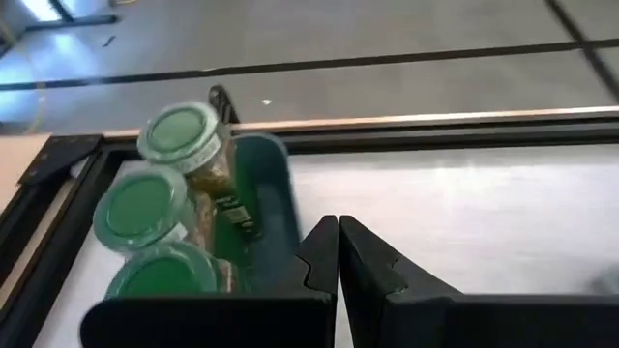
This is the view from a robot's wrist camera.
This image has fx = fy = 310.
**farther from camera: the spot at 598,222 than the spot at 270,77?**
No.

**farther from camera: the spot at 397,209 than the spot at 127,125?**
No.

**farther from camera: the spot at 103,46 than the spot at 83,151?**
Yes.

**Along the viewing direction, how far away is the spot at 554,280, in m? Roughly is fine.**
Approximately 0.20m.

